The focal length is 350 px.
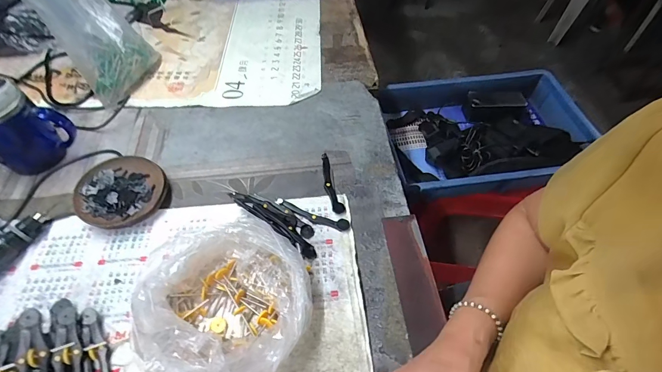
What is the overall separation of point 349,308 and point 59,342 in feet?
1.036

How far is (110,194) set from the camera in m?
0.489

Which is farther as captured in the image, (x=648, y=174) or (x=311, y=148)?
(x=311, y=148)

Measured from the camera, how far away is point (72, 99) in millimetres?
621

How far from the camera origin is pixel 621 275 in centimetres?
22.6

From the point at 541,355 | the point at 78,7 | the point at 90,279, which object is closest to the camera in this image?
the point at 541,355

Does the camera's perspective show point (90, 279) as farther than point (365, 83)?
No

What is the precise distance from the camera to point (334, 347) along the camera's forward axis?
0.394 m

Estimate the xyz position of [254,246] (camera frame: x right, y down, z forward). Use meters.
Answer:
(-0.090, 0.072, 0.414)

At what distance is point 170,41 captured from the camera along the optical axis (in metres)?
0.727

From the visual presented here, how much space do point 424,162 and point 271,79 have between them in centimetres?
36.2

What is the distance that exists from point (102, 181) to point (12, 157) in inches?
5.28

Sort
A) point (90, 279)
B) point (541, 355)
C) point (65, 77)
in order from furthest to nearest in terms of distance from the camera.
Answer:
1. point (65, 77)
2. point (90, 279)
3. point (541, 355)

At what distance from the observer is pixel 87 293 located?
431 millimetres

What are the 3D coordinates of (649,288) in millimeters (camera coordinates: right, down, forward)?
(193, 62, 212)

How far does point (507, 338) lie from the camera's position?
0.302m

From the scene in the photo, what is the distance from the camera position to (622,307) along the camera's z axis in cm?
22.3

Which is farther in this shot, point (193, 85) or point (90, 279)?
point (193, 85)

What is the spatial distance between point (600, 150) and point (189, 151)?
0.525 meters

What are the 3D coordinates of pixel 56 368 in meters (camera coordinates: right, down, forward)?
(-0.286, 0.190, 0.364)

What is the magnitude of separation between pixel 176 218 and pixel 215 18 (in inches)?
20.43

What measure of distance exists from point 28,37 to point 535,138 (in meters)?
1.044

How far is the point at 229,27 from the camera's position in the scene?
0.761 metres
